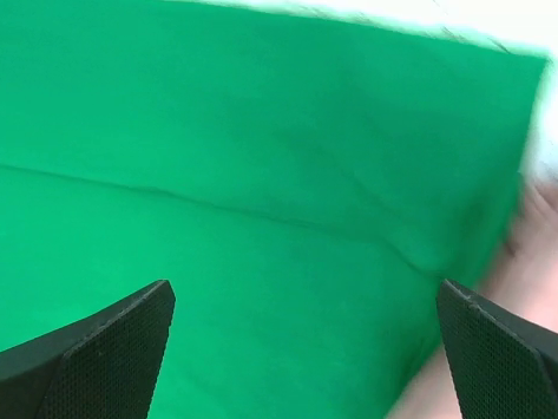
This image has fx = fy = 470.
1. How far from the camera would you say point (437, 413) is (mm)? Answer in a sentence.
In camera coordinates, point (437, 413) has a depth of 179 mm.
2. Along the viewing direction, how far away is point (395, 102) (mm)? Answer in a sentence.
In camera coordinates, point (395, 102) has a depth of 228 mm.
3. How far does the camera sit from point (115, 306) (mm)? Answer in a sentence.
From the lens, point (115, 306) is about 119 mm away.
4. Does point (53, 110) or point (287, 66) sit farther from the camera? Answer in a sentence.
Between point (53, 110) and point (287, 66), the one lying at greater depth is point (53, 110).
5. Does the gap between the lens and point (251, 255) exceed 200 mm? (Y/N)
Y
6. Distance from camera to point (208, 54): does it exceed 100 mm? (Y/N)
Y
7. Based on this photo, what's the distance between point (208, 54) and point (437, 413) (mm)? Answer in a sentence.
The real-world distance between point (208, 54) and point (437, 413) is approximately 205 mm.
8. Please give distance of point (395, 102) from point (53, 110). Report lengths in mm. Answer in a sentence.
The actual distance between point (395, 102) and point (53, 110) is close to 196 mm.
